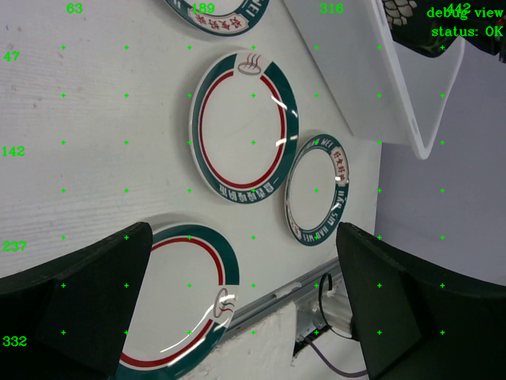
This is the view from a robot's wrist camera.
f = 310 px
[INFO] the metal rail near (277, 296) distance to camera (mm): 538
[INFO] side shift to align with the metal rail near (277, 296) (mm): right: 44
